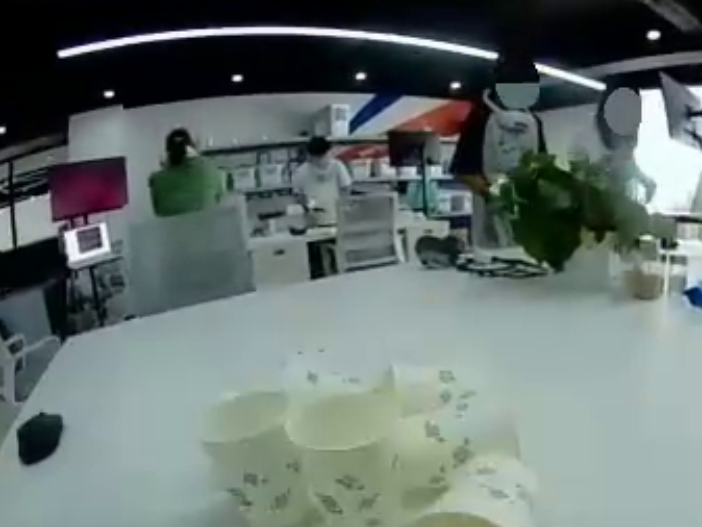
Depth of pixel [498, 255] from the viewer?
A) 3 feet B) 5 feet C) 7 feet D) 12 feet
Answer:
B
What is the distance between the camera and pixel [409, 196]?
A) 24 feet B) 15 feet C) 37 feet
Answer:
B
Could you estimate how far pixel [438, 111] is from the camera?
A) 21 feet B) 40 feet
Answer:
A
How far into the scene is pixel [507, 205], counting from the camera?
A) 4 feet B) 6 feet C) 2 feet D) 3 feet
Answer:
D
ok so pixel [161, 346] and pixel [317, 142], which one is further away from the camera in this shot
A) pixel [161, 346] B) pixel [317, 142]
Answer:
B
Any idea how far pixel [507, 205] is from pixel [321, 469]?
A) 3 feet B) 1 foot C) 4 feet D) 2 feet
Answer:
A
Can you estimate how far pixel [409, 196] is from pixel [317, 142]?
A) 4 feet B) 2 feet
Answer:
A
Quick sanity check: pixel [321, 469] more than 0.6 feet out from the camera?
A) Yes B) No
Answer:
A
